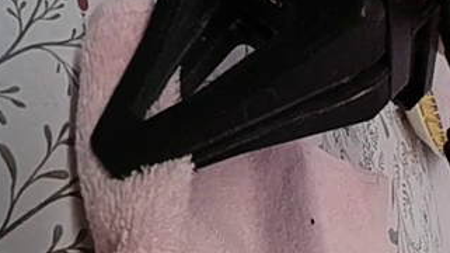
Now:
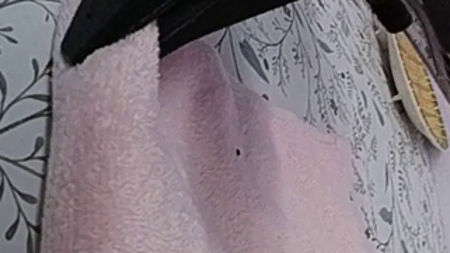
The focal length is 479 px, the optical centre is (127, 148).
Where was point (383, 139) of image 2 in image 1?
[389, 153]
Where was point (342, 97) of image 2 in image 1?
hidden
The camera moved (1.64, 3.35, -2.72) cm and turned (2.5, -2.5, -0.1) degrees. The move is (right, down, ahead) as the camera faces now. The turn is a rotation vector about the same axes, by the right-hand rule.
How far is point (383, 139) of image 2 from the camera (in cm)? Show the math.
Match in image 1: (389, 153)
Lens distortion: too large to triangulate
Depth ≈ 44.6 cm
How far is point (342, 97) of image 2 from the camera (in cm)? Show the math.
Match in image 1: hidden, so can't triangulate
Depth ≈ 39.6 cm
